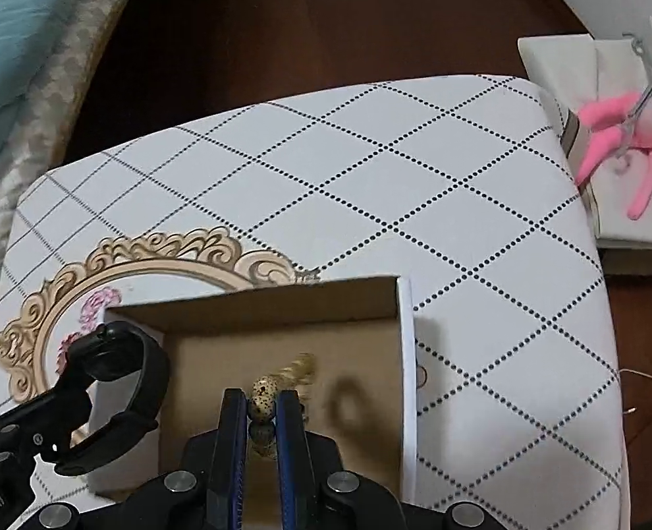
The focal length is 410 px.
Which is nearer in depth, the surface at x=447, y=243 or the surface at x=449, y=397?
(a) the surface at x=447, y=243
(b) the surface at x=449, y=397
(b) the surface at x=449, y=397
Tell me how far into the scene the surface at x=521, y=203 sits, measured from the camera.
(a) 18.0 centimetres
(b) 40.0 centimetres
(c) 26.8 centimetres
(c) 26.8 centimetres
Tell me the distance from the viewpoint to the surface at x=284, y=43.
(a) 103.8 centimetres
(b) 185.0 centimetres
(a) 103.8 centimetres
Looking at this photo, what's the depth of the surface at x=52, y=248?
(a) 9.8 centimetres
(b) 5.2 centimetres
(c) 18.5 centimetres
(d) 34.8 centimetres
(d) 34.8 centimetres
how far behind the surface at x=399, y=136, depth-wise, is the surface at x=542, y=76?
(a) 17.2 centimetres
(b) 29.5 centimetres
(b) 29.5 centimetres
